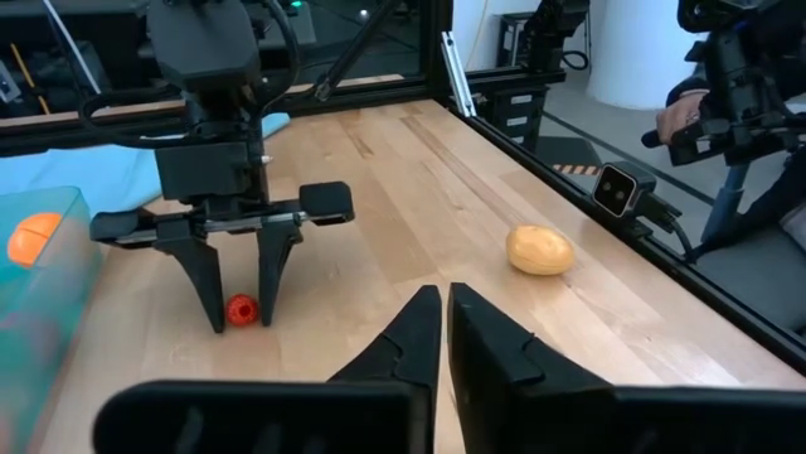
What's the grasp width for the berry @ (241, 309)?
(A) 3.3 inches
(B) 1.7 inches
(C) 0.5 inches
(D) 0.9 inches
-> (D)
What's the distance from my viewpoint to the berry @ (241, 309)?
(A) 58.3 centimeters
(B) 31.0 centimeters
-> (B)
